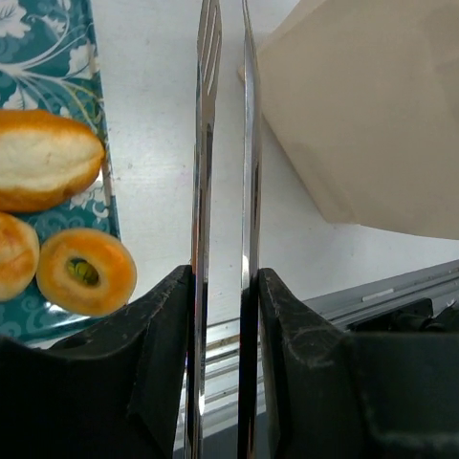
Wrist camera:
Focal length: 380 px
(1) If a printed copy of the photo were rotated by 180 degrees once, where would the bagel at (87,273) be, left or right?
Solution: right
(2) Which half of the photo could you skip when looking for the bagel, left or right?
Solution: right
